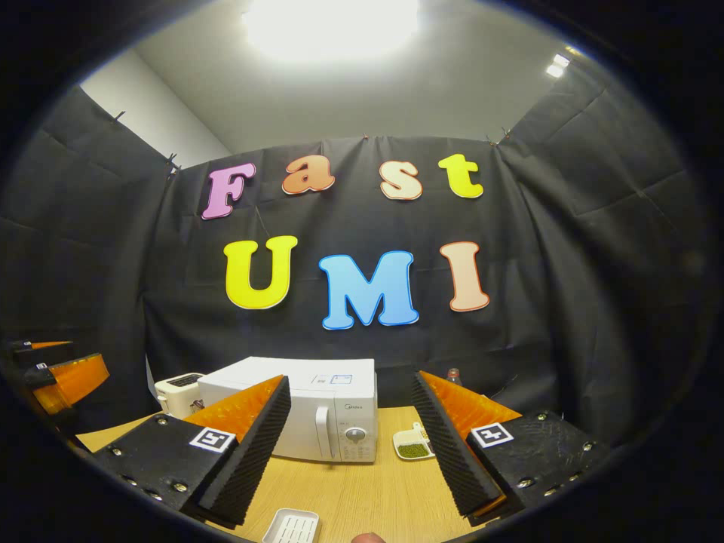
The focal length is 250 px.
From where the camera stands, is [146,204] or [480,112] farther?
[480,112]

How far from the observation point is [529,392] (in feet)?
2.22

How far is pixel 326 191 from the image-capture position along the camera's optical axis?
938 millimetres

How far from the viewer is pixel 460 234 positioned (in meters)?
0.90

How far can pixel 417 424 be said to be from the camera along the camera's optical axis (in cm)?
56.9

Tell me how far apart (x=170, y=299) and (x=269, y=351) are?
0.55 m

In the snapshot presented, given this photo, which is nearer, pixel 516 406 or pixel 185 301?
pixel 516 406

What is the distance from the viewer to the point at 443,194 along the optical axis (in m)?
0.94

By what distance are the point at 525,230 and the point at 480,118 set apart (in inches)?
68.04

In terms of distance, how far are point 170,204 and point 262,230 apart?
61.7 centimetres

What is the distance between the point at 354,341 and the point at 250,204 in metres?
0.77

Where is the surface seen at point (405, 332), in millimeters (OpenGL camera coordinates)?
(154, -240, -813)

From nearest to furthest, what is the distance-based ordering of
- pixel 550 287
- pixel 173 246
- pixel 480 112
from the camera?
pixel 550 287 → pixel 173 246 → pixel 480 112

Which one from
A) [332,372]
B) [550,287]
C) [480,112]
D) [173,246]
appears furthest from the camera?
[480,112]

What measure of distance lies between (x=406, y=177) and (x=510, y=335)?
841 millimetres

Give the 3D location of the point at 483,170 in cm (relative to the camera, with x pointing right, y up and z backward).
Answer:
(59.0, 55.3, -96.5)

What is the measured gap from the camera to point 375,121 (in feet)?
6.19

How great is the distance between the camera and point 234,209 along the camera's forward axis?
93.0 centimetres

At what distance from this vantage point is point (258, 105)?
153.8 centimetres

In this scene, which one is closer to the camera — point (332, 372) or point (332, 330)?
point (332, 372)

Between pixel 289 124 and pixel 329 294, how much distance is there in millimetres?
2066

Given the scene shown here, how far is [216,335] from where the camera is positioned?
0.80 metres

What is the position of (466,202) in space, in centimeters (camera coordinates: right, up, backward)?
(45.0, 33.5, -92.9)
